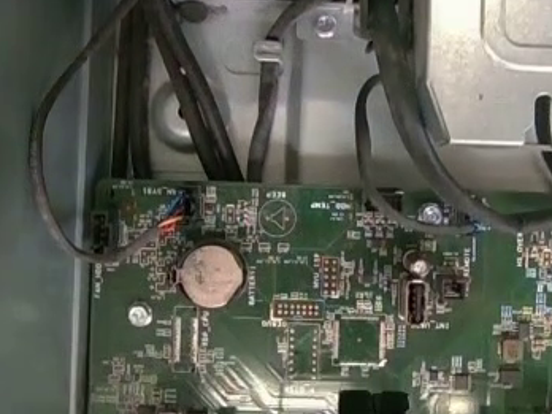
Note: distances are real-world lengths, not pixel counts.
[INFO] est. distance the point at column 306, row 391 to the point at column 467, row 81: 5 inches
[INFO] nearer the camera, the point at column 538, row 376 or the point at column 411, row 115: the point at column 411, row 115
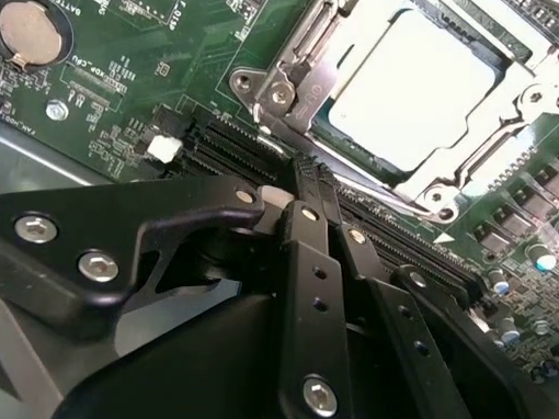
[INFO] est. distance the point at column 493, row 30 to the point at column 285, row 185: 3 inches
[INFO] nearer the camera, the point at column 493, row 30 or the point at column 257, row 372: the point at column 257, row 372
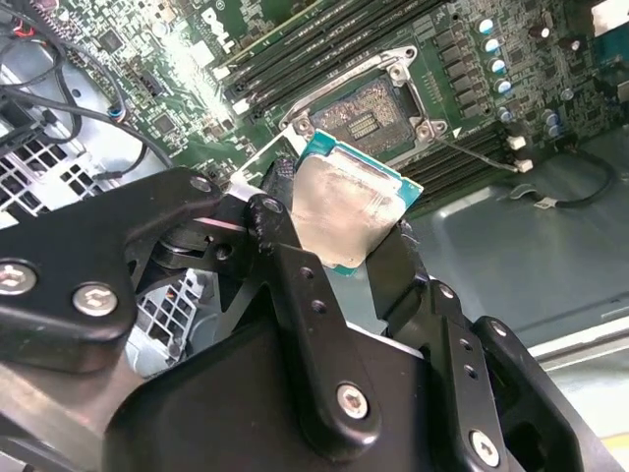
[INFO] est. distance the point at column 37, row 235 to the point at column 254, row 303: 2 inches
[INFO] nearer the camera, the point at column 271, row 278 or the point at column 22, row 238: the point at column 22, row 238
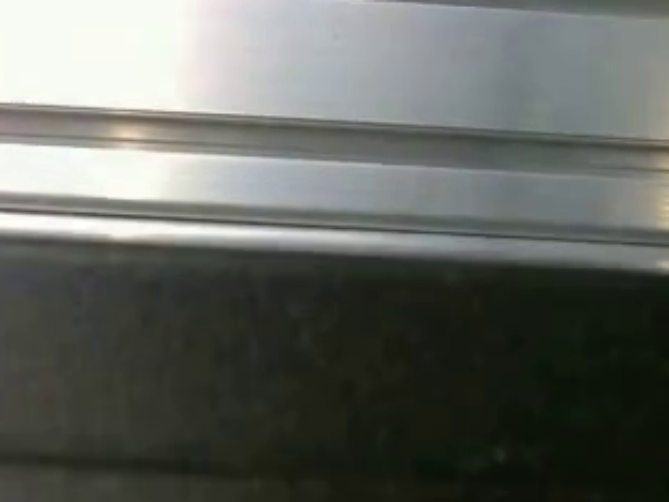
[INFO] est. distance the point at column 326, row 172 to the point at column 586, row 222: 3 inches
